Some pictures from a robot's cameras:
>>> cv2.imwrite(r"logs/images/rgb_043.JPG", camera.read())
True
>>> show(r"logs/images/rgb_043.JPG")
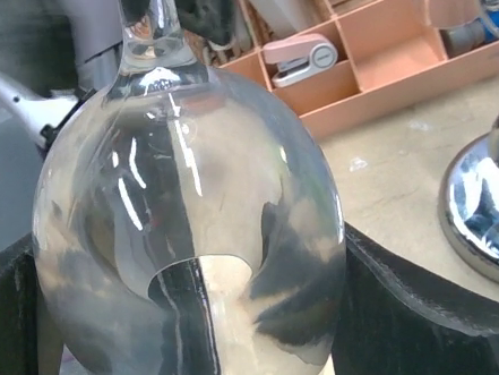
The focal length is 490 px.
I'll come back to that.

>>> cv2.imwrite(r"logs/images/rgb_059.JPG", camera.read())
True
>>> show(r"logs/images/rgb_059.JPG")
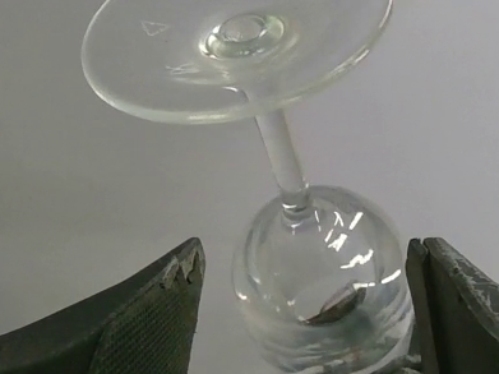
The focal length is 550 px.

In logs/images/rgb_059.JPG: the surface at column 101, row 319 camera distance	96 mm
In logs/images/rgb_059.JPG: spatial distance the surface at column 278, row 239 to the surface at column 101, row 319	94 mm
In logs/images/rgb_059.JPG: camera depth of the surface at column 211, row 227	684 mm
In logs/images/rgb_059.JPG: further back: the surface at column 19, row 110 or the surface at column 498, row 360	the surface at column 19, row 110
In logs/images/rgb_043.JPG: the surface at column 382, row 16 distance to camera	486 mm
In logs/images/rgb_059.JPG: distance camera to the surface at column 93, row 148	706 mm
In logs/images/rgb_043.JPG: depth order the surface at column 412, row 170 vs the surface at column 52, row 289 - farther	the surface at column 412, row 170
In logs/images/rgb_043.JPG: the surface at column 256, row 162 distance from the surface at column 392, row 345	41 mm
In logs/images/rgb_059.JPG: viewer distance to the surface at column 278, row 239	184 mm
